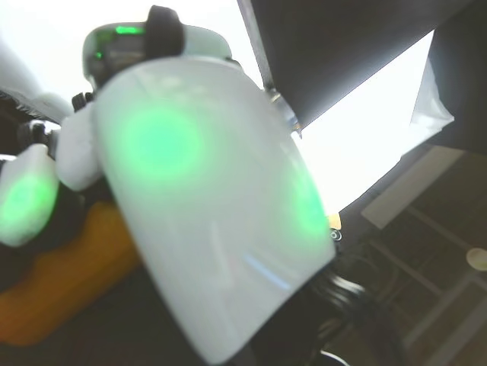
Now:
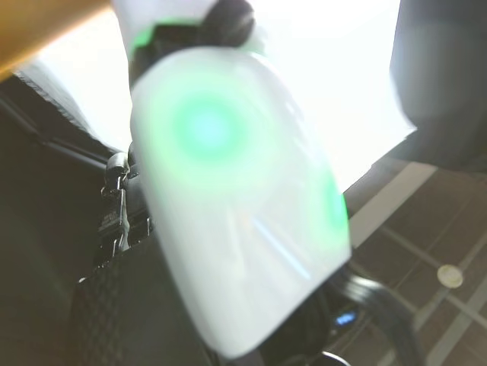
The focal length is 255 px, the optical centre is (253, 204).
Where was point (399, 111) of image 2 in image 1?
[434, 101]
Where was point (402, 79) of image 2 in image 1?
[440, 67]
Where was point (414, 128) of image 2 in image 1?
[450, 118]
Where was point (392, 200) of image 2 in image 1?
[419, 180]
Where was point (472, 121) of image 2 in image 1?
out of view
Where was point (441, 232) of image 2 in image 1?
[473, 213]
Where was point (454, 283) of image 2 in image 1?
[483, 266]
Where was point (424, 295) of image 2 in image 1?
[449, 278]
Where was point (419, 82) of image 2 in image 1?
[461, 70]
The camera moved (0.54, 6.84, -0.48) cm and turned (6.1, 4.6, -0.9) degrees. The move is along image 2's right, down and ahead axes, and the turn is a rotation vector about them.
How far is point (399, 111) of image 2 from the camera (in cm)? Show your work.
Same point in image 1: (434, 101)
Lens distortion: too large to triangulate
Depth ≈ 63.5 cm
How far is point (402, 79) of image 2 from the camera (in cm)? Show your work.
Same point in image 1: (440, 67)
Lens distortion: too large to triangulate
Depth ≈ 57.3 cm
